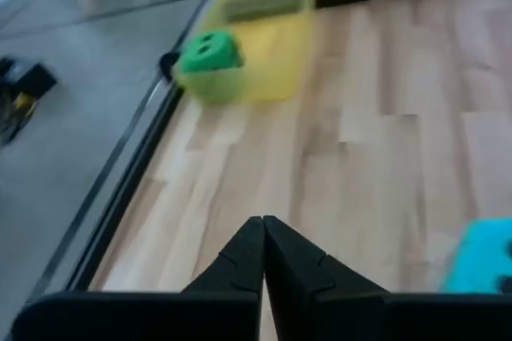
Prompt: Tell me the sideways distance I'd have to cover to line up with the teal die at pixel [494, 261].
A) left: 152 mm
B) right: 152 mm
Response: B

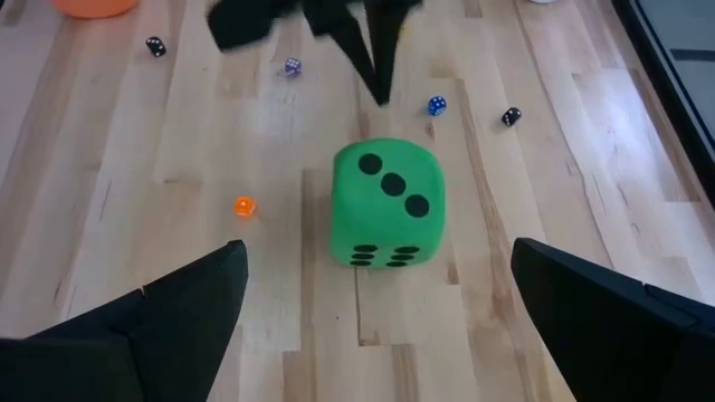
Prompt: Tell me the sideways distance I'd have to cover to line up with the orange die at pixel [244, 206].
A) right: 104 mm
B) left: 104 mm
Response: B

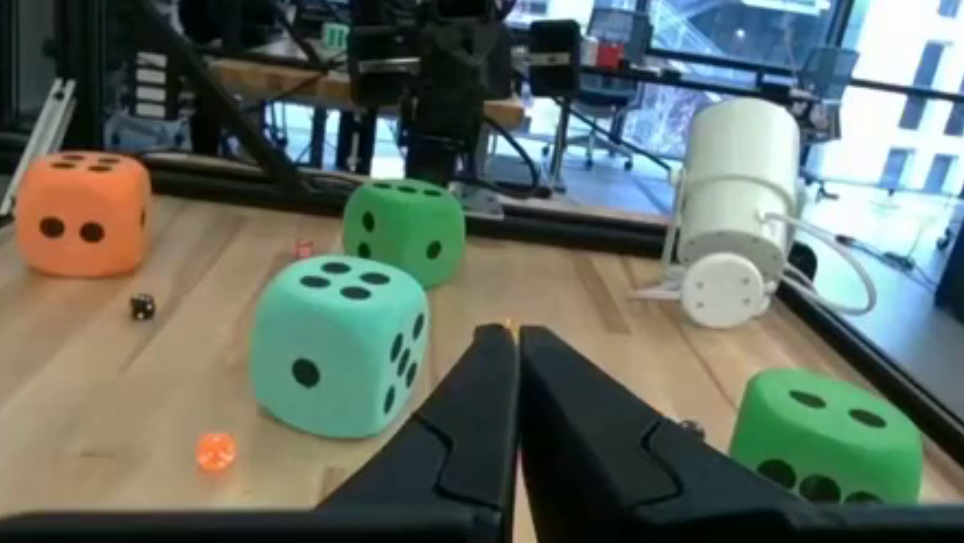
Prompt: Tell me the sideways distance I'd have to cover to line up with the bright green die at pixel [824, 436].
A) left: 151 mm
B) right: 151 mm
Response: B

